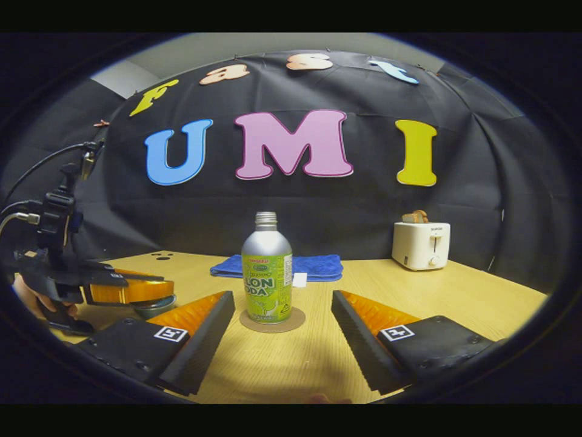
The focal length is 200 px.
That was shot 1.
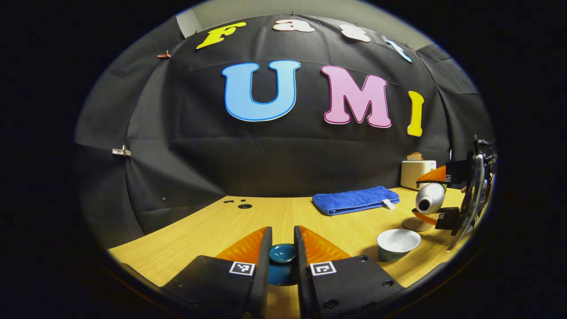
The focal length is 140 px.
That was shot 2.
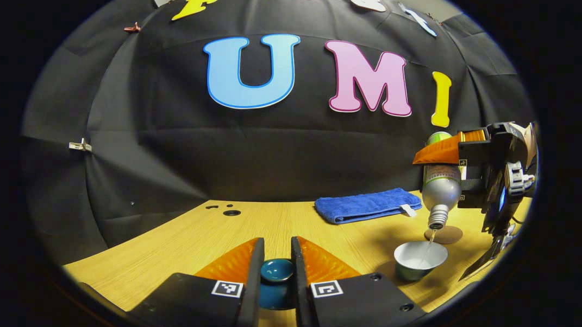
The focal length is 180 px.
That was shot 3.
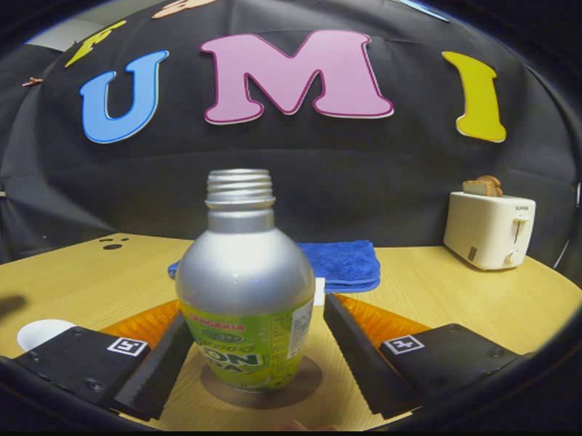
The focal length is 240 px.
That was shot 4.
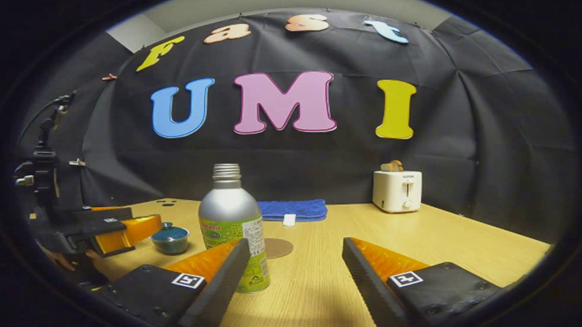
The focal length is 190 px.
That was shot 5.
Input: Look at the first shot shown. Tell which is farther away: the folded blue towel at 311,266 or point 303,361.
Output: the folded blue towel at 311,266
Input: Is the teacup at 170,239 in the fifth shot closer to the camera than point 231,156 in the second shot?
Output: yes
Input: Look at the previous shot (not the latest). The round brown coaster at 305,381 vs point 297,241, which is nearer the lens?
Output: the round brown coaster at 305,381
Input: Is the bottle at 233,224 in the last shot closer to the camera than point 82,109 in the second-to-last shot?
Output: yes
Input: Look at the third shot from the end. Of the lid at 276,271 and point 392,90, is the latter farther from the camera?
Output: yes
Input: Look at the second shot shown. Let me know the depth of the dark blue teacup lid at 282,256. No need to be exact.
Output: 90 mm
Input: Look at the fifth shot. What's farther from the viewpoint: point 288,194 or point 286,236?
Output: point 288,194
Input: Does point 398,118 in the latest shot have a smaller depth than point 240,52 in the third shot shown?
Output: no
